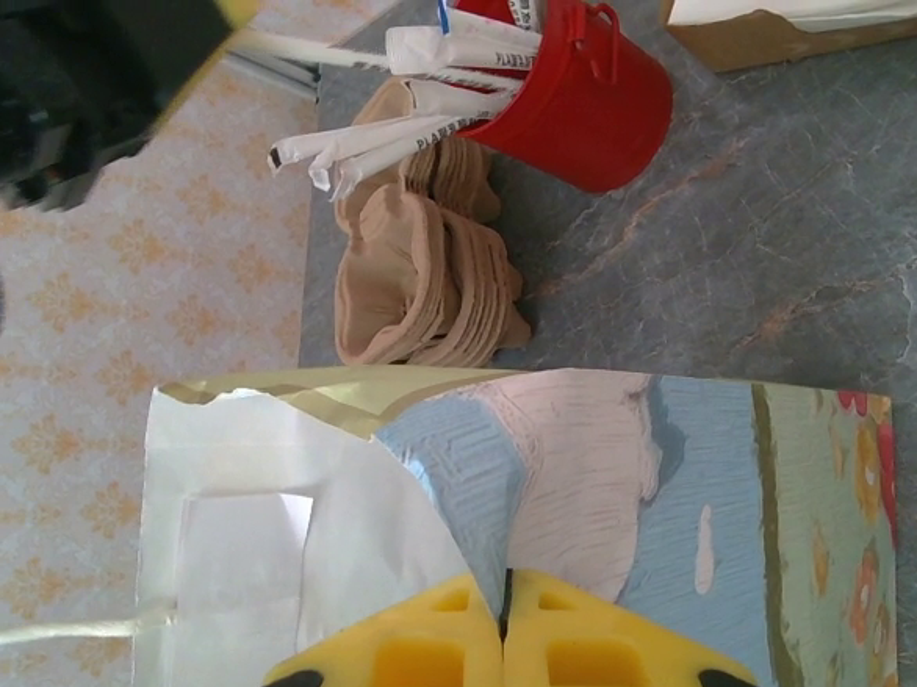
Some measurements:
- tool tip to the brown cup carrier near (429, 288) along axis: 26.2 cm
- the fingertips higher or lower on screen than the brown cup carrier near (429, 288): lower
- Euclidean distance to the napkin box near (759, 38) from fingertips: 31.5 cm
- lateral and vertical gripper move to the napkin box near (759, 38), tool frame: 12.5 cm right and 8.9 cm up
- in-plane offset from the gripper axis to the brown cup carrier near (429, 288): 4.4 cm left and 3.7 cm down
